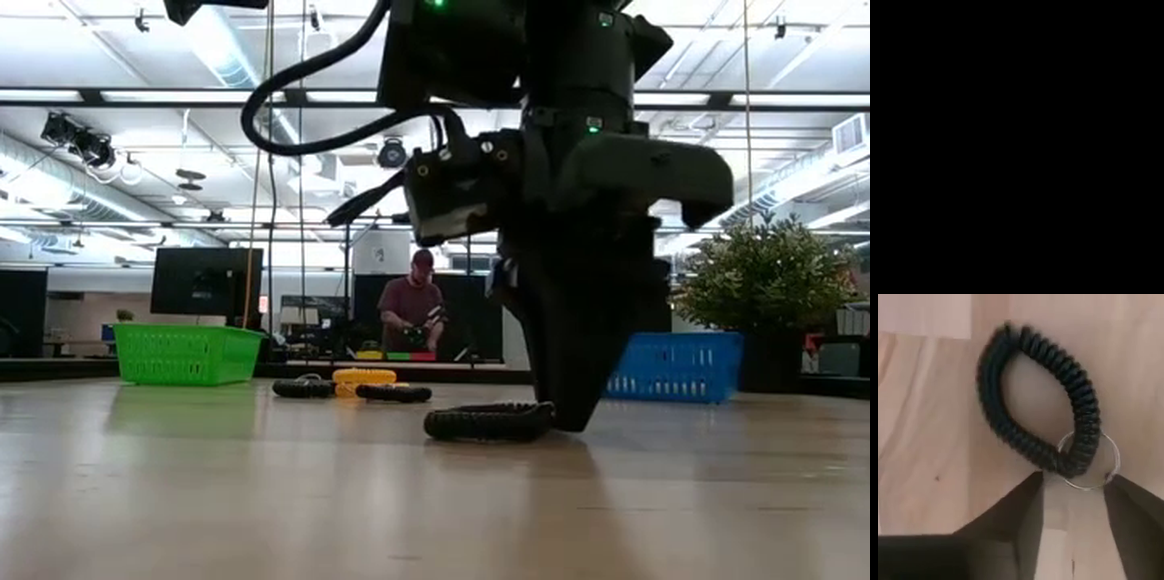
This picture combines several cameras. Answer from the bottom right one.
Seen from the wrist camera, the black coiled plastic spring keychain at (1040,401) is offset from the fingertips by 1.5 centimeters to the left.
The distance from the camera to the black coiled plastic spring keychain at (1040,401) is 9.9 centimeters.
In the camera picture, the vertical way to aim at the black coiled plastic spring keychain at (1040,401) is up.
